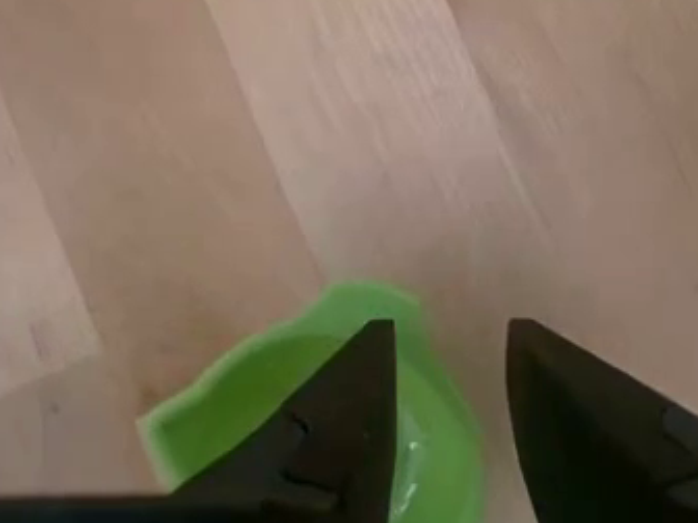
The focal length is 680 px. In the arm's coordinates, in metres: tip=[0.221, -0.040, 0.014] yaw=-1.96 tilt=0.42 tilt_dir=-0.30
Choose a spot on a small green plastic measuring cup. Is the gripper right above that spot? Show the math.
Small green plastic measuring cup: pixel (443, 472)
Where the gripper would land: (456, 340)
Error right in the picture ≈ -0.002 m
Error up in the picture ≈ -0.027 m
Picture right, in the arm's axes = (cos(yaw), sin(yaw)) = (cos(-1.96), sin(-1.96)) = (-0.379, -0.925)
Picture up, in the arm's axes = (-sin(yaw), cos(yaw)) = (0.925, -0.379)
Move = error right * picture right + error up * picture up = -0.002 * (-0.379, -0.925) + (-0.027) * (0.925, -0.379) = (-0.024, 0.012) m
Goal = tip + move = (0.221, -0.040) + (-0.024, 0.012) = (0.197, -0.028) m
Length of the move = sqrt((-0.024)^2 + 0.012^2) = 0.027 m
Lined up (within 0.02 m)? 0.027 >= 0.02, so no
